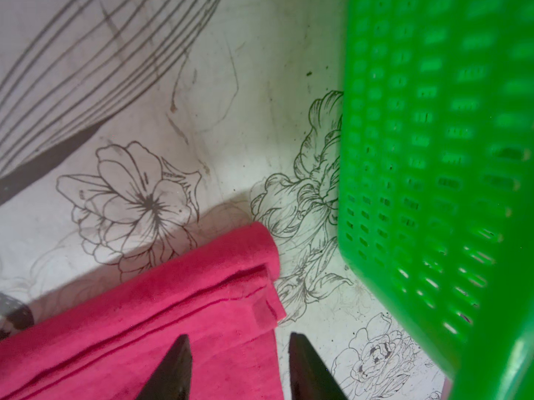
side shift to align with the crimson cloth at <59, 379> (millimeters; positive means left) = 74
Gripper-view vertical move to the crimson cloth at <59, 379> = down
